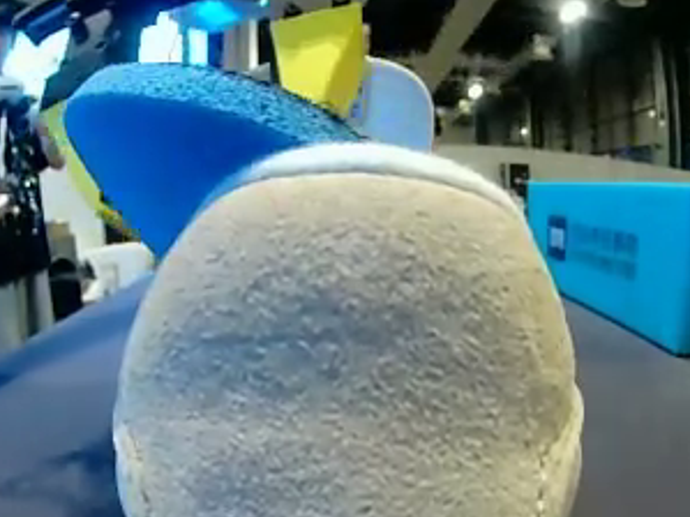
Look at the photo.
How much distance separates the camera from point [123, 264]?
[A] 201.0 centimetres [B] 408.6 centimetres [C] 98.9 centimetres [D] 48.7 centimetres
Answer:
B
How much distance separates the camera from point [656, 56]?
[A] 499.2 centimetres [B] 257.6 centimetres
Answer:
A
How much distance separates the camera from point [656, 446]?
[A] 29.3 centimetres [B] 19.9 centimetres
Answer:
B
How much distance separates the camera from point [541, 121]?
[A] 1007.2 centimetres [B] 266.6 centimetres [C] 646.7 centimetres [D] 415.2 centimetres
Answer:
C
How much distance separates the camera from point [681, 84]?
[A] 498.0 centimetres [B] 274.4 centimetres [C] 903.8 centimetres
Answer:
A
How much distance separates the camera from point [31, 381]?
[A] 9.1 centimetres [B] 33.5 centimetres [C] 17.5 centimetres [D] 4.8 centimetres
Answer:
B
